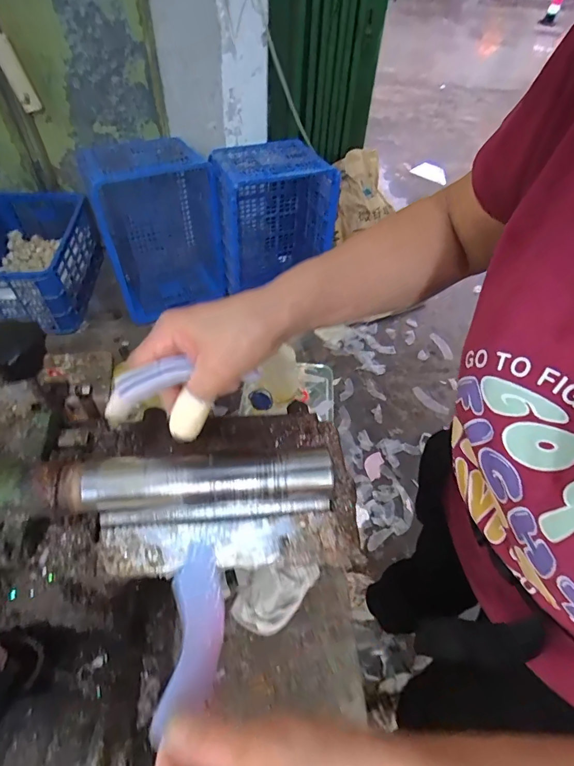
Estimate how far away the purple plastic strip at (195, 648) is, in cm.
25.6
